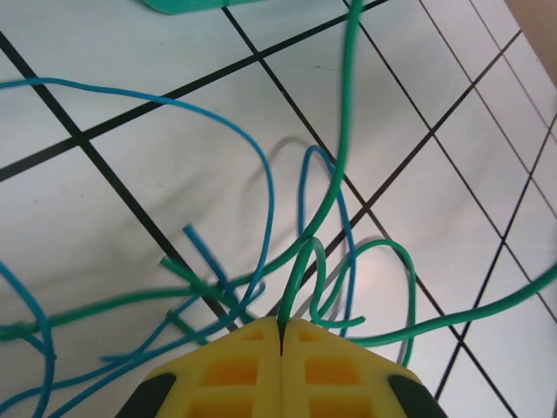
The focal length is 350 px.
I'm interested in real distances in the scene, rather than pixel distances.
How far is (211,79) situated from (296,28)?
0.244 feet

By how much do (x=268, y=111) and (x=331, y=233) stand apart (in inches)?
2.74

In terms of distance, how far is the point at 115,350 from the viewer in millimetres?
113

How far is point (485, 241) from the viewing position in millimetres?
246

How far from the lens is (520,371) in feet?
0.742

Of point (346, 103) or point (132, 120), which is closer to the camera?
point (132, 120)

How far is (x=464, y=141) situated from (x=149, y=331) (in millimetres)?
261

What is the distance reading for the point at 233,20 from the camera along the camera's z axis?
0.582ft

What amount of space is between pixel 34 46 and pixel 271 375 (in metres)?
0.140

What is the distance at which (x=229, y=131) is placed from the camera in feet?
0.520

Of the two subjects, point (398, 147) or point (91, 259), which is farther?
point (398, 147)

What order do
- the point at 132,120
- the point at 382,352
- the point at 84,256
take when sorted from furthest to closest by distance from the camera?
the point at 382,352, the point at 132,120, the point at 84,256

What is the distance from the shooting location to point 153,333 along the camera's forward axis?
0.120m

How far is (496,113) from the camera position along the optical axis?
31.2cm

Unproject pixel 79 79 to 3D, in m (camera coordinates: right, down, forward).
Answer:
(-0.075, -0.050, 0.130)

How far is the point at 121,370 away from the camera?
11.3 centimetres

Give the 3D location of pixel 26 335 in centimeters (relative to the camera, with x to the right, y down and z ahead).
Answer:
(-7.5, 3.7, 10.2)
